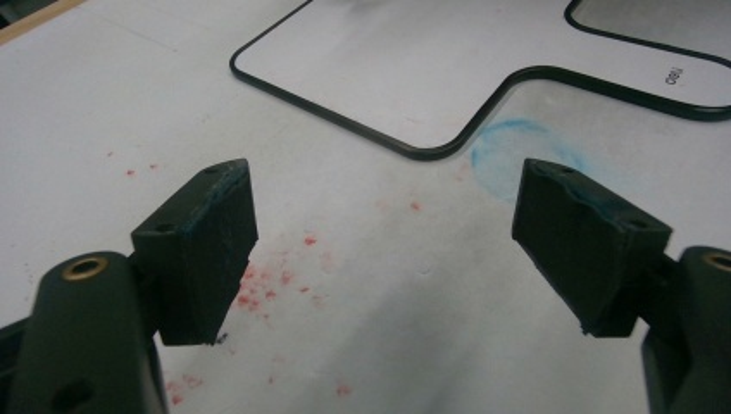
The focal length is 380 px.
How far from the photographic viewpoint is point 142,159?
0.646 ft

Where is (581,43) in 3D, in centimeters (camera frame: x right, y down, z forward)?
(11.4, -8.6, 19.5)

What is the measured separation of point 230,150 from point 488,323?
146mm

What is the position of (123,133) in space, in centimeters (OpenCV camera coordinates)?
(-13.8, -4.2, 21.2)

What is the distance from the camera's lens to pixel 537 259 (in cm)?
9.9

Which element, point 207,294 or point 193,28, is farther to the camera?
point 193,28

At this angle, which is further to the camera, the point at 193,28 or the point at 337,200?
the point at 193,28

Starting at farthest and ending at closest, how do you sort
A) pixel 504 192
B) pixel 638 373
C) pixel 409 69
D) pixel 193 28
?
pixel 193 28 > pixel 409 69 > pixel 504 192 > pixel 638 373

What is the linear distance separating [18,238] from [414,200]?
18.7cm

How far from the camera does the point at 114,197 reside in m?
0.183

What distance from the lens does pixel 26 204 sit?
0.189 meters

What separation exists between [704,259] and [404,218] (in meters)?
0.097

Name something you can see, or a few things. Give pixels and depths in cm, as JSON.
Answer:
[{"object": "whiteboard", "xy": [380, 78], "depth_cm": 20.3}]

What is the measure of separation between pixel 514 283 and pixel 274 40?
8.09 inches

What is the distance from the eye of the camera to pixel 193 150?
0.640 ft

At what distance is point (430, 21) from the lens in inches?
8.96

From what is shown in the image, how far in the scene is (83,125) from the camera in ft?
0.729

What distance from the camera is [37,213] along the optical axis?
185 mm
